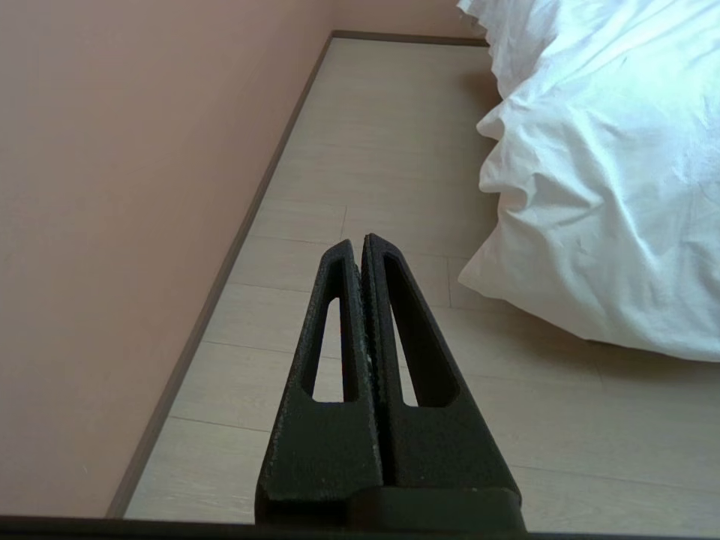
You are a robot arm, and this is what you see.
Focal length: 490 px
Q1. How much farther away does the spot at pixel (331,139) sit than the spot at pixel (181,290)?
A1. Roughly 0.94 m farther from the camera.

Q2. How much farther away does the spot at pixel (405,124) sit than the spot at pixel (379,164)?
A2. Roughly 0.27 m farther from the camera.

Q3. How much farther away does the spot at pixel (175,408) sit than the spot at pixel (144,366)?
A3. Roughly 0.12 m farther from the camera.

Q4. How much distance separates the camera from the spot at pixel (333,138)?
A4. Estimated at 1.87 m.

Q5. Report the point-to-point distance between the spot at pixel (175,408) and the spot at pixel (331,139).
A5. I get 1.25 m.

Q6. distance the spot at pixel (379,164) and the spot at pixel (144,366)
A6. Approximately 1.15 m.

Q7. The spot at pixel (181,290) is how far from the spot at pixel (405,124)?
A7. Around 1.33 m, point to point.

